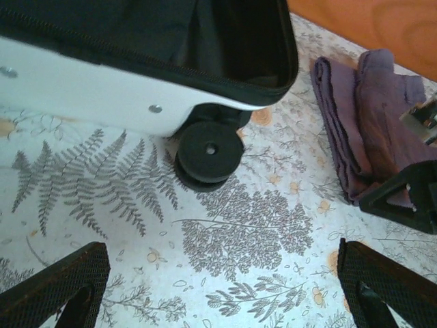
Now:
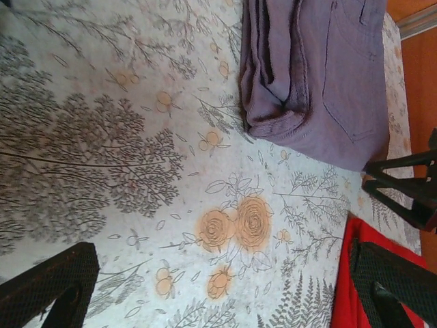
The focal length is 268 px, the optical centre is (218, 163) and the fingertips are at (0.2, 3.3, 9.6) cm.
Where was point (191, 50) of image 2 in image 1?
[300, 155]
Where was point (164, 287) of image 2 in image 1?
[318, 299]
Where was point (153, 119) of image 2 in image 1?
[291, 199]
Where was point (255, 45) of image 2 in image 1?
[341, 149]
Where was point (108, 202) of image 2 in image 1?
[280, 247]
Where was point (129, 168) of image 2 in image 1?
[286, 227]
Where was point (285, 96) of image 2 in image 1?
[370, 174]
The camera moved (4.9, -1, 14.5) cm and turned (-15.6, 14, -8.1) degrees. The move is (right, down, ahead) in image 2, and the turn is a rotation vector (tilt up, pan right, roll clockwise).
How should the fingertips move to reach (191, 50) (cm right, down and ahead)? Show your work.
In image 1: (300, 155)
Lens distortion: small
With the camera's turn undone = (300, 155) rotated by (15.6, -14, 8.1) degrees = (239, 89)
Parallax in x = 239 - 191 = 48 px
Pixels from centre = 239 - 218 = 21 px
Depth = (focal length * move right - pixels from centre * move ahead) / parallax = (268 * 4.9 - 21 * 14.5) / 48 = (1313.2 - 304.5) / 48 = 1008.7 / 48 = 21.0 cm
Right of the camera = (x - centre x) * depth / focal length = (191 - 218) * 21.0 / 268 = -2.1 cm
Down from the camera = (y - centre y) * depth / focal length = (50 - 163) * 21.0 / 268 = -8.9 cm
Offset = (right, down, depth) - fingertips = (-2.1, -8.9, 21.0) - (0.2, 3.3, 9.6) = (-2.3, -12.2, 11.4) cm
If I closed now, would that point be between the fingertips? no
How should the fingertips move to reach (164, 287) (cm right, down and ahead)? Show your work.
In image 1: (318, 299)
Lens distortion: small
With the camera's turn undone = (318, 299) rotated by (15.6, -14, 8.1) degrees = (230, 219)
Parallax in y = 219 - 287 = -68 px
Pixels from centre = 219 - 163 = 56 px
Depth = (focal length * move down - pixels from centre * move ahead) / parallax = (268 * (-1) - 56 * 14.5) / (-68) = (-268 - 812) / (-68) = -1080 / (-68) = 15.9 cm
Right of the camera = (x - centre x) * depth / focal length = (164 - 218) * 15.9 / 268 = -3.2 cm
Down from the camera = (y - centre y) * depth / focal length = (287 - 163) * 15.9 / 268 = 7.4 cm
Offset = (right, down, depth) - fingertips = (-3.2, 7.4, 15.9) - (0.2, 3.3, 9.6) = (-3.4, 4.1, 6.3) cm
If I closed now, would that point be between the fingertips? no
